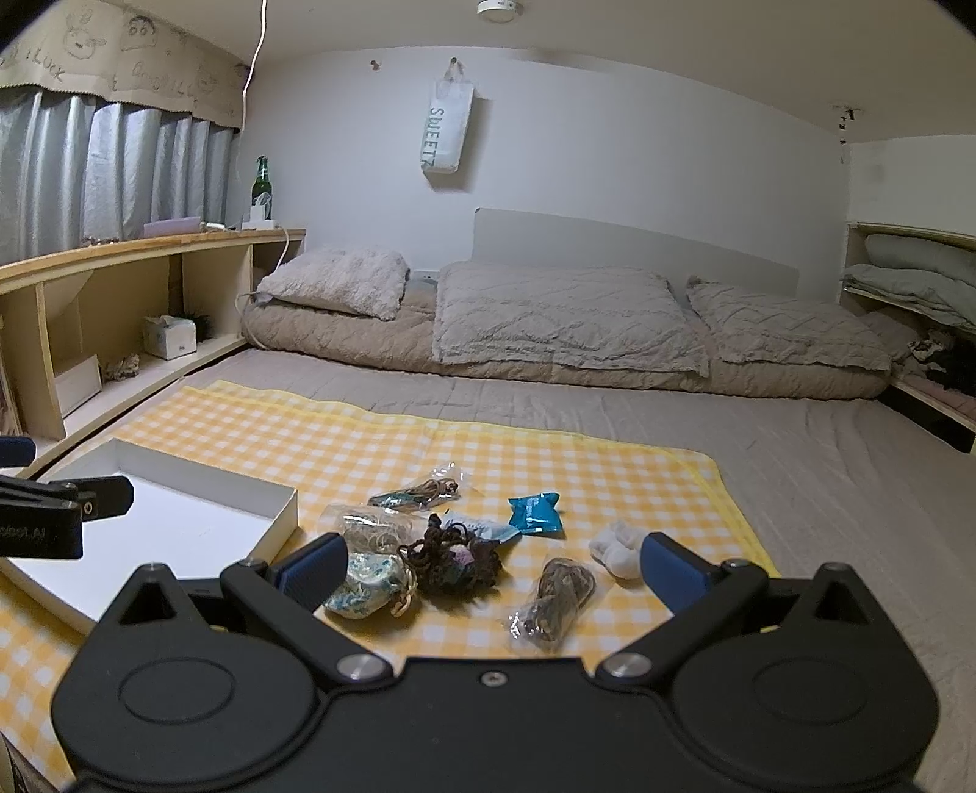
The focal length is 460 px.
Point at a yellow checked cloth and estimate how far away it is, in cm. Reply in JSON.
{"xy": [337, 452], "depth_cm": 66.3}
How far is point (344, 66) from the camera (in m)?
1.080
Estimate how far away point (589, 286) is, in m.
1.208
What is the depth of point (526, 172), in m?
1.244
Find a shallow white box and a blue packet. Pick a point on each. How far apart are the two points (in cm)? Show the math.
Shallow white box: pixel (198, 518), depth ≈ 44.3 cm
Blue packet: pixel (534, 513), depth ≈ 53.4 cm
Offset across the image ≈ 39.7 cm
Depth offset = 53.4 - 44.3 = 9.1 cm
Straight-line distance = √(offset across the image² + depth offset²) = √(39.7² + 9.1²) = 40.7 cm
